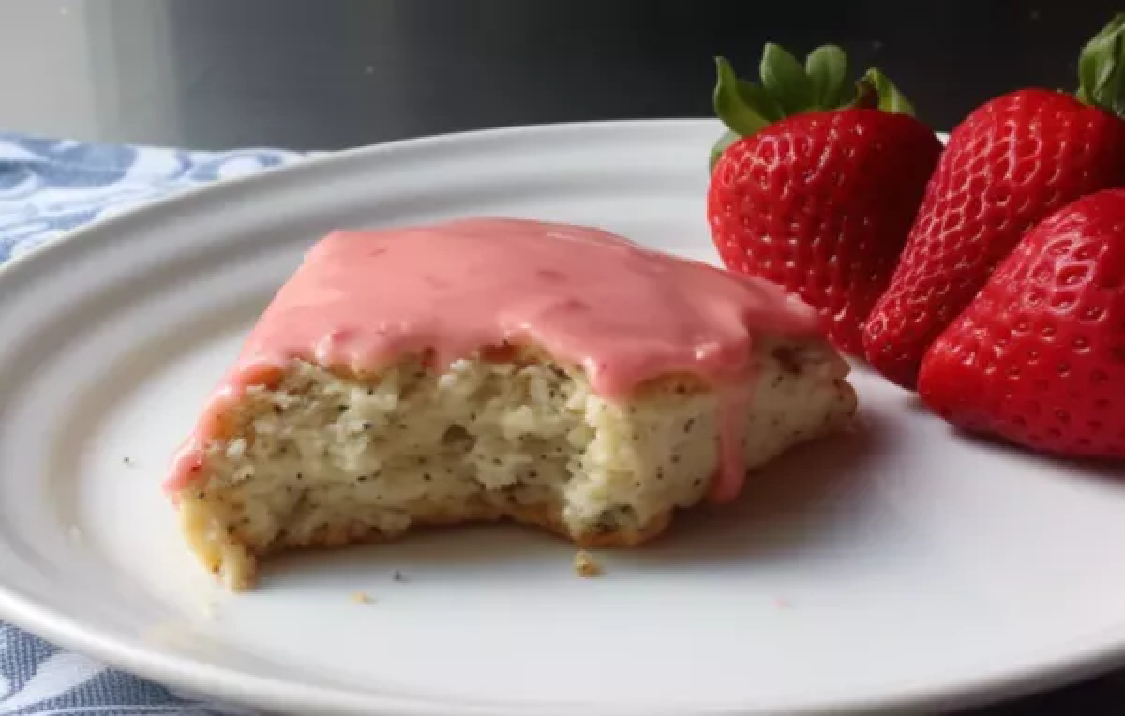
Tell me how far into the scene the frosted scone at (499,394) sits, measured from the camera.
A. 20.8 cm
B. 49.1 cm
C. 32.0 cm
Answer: C. 32.0 cm
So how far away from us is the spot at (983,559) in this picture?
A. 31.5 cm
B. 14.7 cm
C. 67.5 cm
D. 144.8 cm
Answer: A. 31.5 cm
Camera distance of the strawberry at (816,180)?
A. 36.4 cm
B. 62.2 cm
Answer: A. 36.4 cm
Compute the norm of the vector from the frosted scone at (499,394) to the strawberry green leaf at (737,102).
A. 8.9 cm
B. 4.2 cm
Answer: A. 8.9 cm
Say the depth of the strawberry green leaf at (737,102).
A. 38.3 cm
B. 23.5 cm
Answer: A. 38.3 cm
